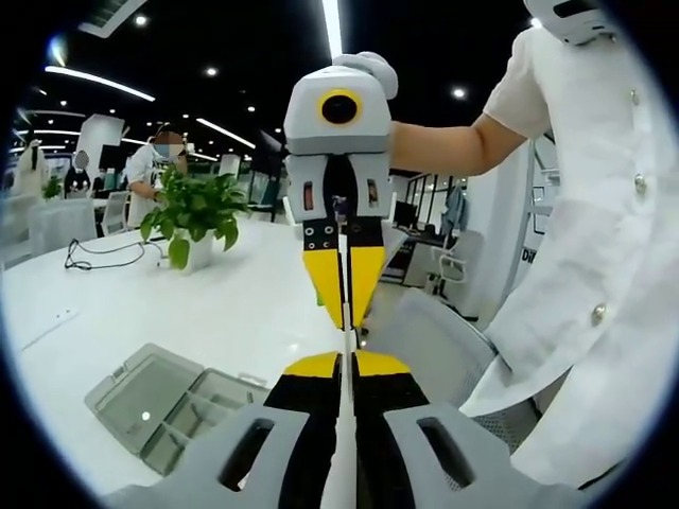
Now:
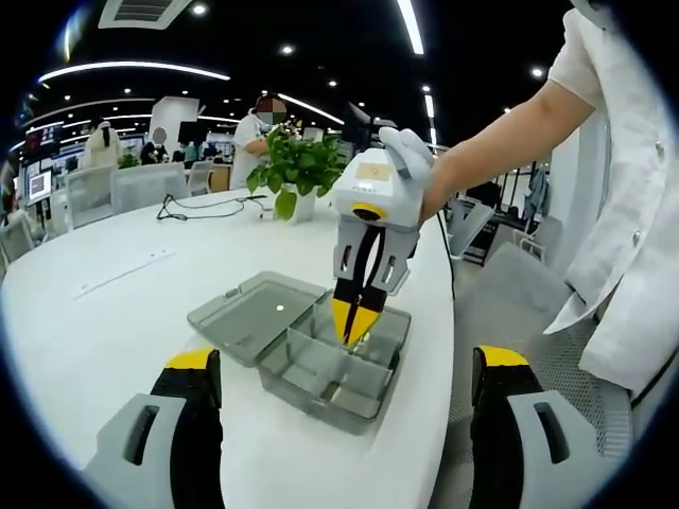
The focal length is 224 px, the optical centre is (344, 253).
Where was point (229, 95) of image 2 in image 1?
[152, 118]
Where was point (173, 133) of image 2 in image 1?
[95, 157]
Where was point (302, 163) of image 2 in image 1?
[195, 206]
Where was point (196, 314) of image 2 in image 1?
[92, 396]
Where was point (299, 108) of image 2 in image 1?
[217, 134]
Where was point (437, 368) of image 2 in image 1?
[339, 444]
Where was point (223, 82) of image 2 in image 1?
[148, 103]
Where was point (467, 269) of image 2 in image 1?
[384, 290]
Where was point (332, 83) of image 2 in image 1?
[251, 108]
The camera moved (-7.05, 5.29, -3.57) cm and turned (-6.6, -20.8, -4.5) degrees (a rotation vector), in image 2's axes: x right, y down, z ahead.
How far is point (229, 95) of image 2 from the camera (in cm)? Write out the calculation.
In image 1: (152, 118)
Lens distortion: too large to triangulate
Depth by eye ≈ 392.7 cm
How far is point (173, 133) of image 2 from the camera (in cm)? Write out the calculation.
In image 1: (95, 157)
Lens distortion: too large to triangulate
Depth by eye ≈ 341.3 cm
